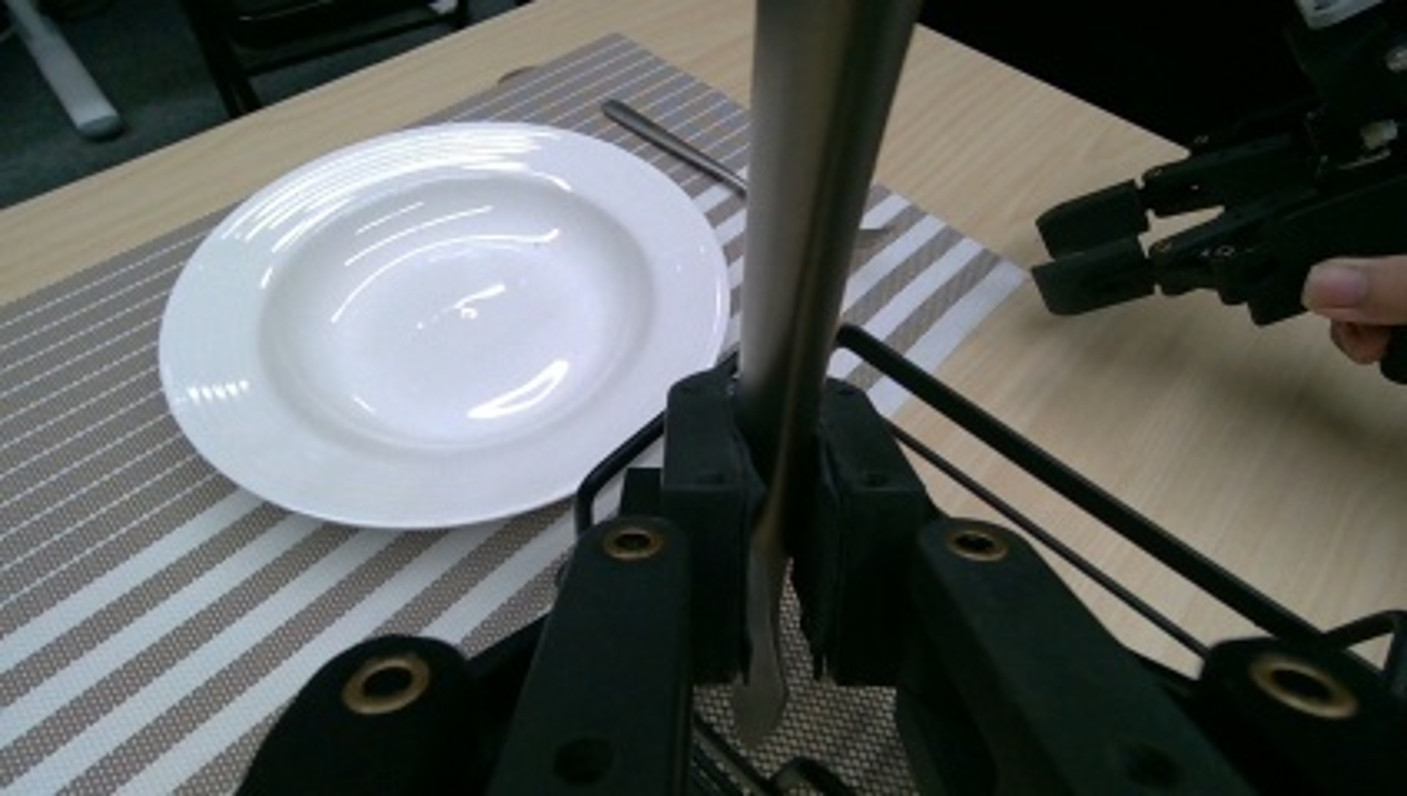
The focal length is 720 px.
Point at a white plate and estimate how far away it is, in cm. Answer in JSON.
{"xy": [446, 310], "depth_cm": 30.7}
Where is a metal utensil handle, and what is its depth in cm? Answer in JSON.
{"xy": [622, 114], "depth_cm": 40.8}
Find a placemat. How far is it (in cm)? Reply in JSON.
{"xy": [187, 595], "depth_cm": 23.7}
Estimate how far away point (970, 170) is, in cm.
40.5
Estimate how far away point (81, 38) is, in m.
1.51
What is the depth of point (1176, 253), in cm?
25.6
